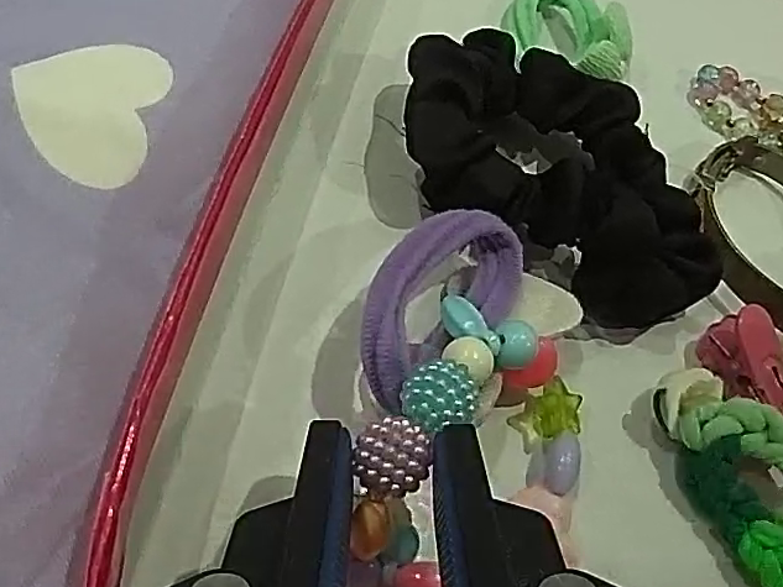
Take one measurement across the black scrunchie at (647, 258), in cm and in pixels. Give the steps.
Actual span: about 8.9 cm
Edges: (408, 64), (719, 277)
Span in the image = sqrt((719 - 408)^2 + (277 - 64)^2) = 377 px
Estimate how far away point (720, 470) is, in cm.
15.1
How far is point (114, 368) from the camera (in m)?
0.134
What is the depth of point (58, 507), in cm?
11.9
